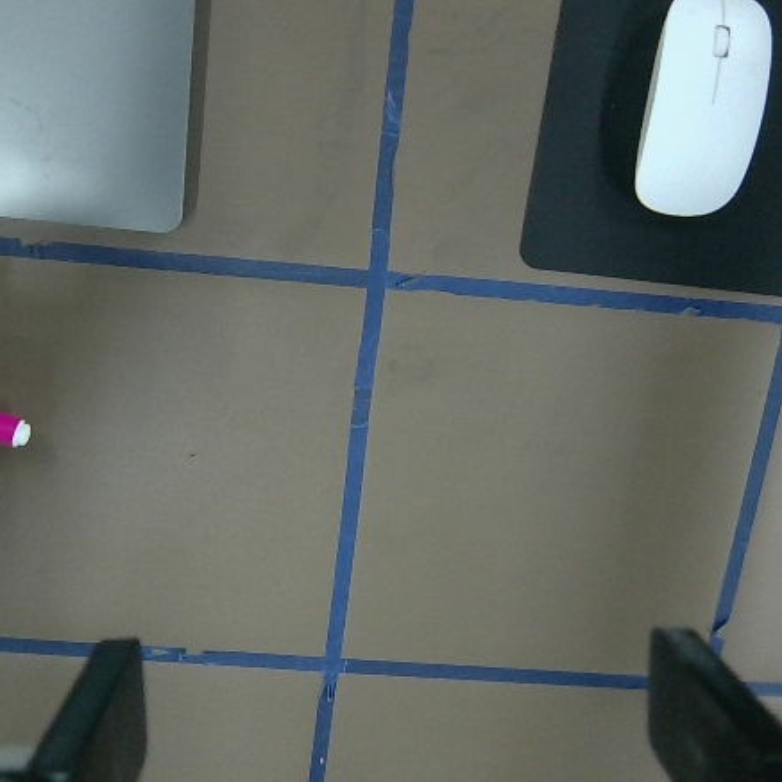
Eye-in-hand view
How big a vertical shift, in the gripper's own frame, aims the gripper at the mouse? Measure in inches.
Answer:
6.1 inches up
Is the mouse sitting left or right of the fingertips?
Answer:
right
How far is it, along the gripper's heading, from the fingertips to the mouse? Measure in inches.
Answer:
10.6 inches
